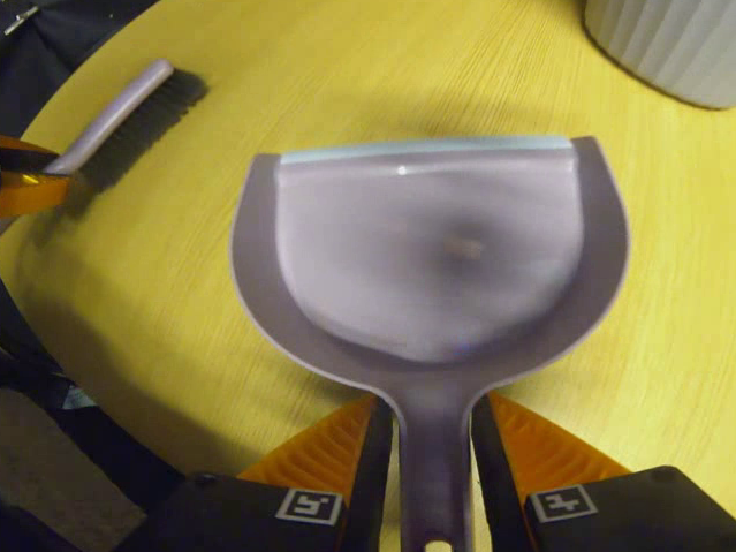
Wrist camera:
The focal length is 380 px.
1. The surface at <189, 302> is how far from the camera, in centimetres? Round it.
22 cm
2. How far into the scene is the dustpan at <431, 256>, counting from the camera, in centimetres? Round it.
19 cm
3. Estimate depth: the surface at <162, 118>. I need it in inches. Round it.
10 in
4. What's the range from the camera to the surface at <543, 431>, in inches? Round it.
4 in
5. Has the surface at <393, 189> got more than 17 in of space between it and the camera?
no
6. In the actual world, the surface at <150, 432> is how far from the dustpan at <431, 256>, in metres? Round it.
0.24 m
